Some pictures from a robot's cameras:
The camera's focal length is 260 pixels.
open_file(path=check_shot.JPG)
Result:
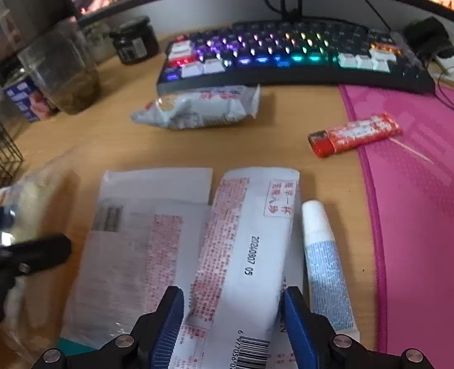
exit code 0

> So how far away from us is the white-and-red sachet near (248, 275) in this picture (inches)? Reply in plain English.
That's 4.6 in.
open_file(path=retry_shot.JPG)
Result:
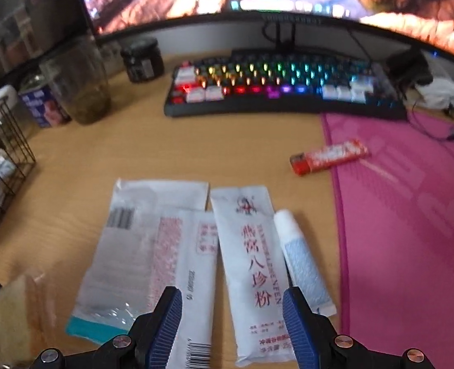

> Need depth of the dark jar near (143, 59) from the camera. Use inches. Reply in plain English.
Its depth is about 14.1 in.
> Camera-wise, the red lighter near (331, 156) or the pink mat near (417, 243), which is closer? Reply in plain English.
That would be the pink mat.
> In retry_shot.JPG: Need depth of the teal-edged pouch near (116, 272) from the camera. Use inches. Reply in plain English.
Roughly 7.0 in.
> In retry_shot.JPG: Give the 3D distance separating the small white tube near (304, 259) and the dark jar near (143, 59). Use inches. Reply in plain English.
The distance is about 14.6 in.
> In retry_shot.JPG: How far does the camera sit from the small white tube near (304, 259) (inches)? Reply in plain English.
Roughly 6.5 in.
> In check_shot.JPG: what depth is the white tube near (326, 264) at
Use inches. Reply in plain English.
The white tube near (326, 264) sits about 4.9 in away.
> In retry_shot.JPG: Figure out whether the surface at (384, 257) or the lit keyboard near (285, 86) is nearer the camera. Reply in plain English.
The surface at (384, 257) is closer.
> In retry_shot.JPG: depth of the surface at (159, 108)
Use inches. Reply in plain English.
About 12.9 in.
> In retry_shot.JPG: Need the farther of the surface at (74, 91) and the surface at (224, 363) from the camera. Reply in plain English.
The farther one is the surface at (74, 91).
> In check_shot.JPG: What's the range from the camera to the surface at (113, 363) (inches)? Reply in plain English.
2.2 in.
